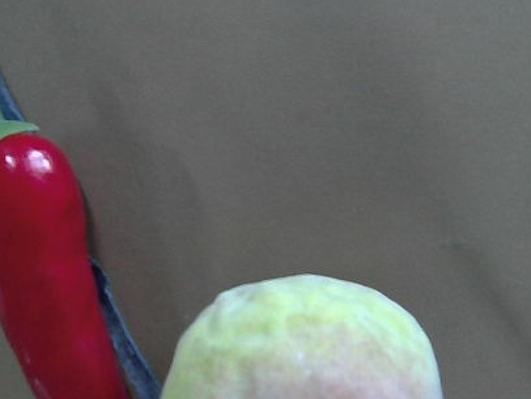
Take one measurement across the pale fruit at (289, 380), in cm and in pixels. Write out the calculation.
Physical size ≈ 6.4 cm
Edges: (166, 380), (438, 380)
Size in the image = 438 − 166 = 272 px
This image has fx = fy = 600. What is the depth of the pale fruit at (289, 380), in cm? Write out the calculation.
Distance = focal length × physical size ÷ size in the image = 600 × 6.4 ÷ 272 = 14.1 cm
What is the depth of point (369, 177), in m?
0.19
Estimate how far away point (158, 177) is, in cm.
19.7
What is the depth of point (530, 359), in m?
0.18
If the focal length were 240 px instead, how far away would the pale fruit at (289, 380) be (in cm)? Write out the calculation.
Distance = focal length × physical size ÷ size in the image = 240 × 6.4 ÷ 272 = 5.6 cm
